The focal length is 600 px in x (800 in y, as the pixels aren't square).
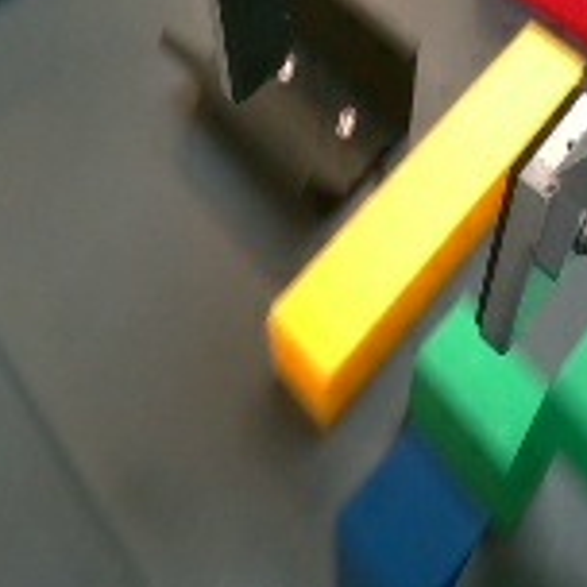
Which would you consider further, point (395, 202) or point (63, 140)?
point (63, 140)

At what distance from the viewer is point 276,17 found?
178 millimetres

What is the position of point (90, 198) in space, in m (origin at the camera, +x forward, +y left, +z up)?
(0.351, 0.115, 0.040)

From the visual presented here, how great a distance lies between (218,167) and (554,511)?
0.737 feet

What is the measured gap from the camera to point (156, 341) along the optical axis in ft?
1.016

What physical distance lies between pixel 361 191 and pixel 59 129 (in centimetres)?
18.6

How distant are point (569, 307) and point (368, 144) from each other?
128 mm

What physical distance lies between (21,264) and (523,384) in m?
0.262

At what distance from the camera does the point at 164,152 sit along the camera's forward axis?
0.362 metres

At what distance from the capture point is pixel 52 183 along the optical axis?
0.358m

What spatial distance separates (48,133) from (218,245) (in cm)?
12.7

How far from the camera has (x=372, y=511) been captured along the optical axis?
0.165m

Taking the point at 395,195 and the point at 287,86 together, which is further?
the point at 287,86

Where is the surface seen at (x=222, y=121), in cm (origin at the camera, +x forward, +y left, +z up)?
(36.9, 4.3, 7.8)

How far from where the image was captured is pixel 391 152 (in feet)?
1.145

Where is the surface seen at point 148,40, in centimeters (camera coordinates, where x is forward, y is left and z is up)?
(40.4, 9.4, 12.5)

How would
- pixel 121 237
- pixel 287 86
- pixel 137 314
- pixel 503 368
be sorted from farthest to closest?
1. pixel 287 86
2. pixel 121 237
3. pixel 137 314
4. pixel 503 368

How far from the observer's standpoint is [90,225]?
343 millimetres

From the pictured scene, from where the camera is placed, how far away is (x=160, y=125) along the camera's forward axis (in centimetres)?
37.1

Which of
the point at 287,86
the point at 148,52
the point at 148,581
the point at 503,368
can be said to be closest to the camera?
the point at 503,368

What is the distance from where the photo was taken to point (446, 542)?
0.160 m

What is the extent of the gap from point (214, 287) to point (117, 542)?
0.105m

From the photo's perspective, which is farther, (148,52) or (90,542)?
(148,52)
